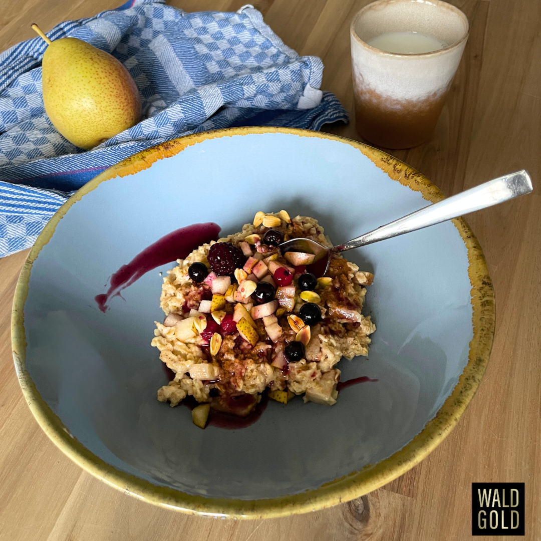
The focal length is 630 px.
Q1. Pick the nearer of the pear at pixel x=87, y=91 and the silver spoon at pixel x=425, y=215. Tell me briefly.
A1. The silver spoon is the nearer one.

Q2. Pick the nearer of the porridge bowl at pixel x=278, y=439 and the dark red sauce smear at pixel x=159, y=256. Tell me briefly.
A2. The porridge bowl is the nearer one.

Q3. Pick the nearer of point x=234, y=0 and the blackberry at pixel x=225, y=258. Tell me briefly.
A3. The blackberry at pixel x=225, y=258 is the nearer one.

